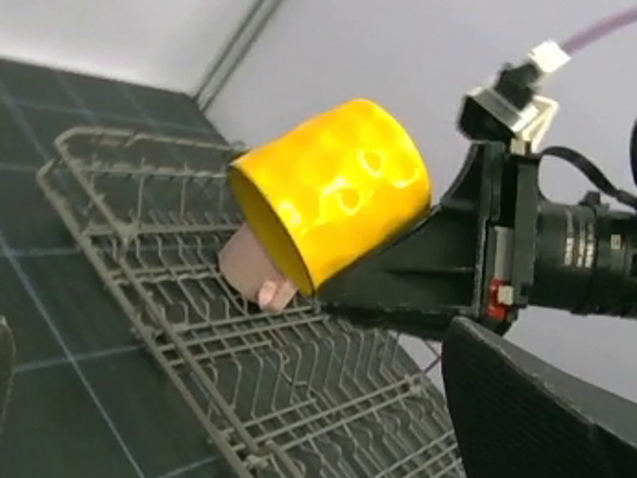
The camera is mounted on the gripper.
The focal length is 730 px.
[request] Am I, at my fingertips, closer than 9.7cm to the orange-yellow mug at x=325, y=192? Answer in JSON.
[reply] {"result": false}
